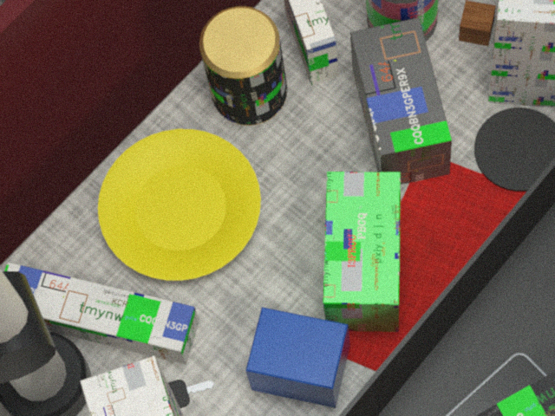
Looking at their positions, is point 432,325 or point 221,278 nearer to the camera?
point 432,325

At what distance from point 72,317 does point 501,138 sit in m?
0.438

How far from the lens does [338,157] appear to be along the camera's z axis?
5.085 ft

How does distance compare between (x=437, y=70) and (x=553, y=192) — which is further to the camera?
(x=437, y=70)

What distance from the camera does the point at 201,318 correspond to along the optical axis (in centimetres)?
149.9

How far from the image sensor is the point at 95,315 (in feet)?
4.799

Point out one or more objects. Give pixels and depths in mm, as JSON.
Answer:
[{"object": "box", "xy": [362, 250], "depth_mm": 1427}, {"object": "can", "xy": [244, 65], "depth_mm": 1471}]

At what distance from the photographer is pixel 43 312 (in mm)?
1467

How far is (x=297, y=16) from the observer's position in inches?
60.02

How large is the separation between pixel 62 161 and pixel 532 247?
517mm

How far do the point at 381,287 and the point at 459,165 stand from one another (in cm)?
18.4

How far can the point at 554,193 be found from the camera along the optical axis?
4.864 ft

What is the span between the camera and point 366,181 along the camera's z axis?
4.762 feet

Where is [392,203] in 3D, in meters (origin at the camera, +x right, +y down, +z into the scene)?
(0.102, -0.004, 1.442)

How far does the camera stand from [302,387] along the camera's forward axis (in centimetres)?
141.7

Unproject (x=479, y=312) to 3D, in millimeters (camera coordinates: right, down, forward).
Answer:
(185, 95, 1478)

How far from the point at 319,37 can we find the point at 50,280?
0.335 metres
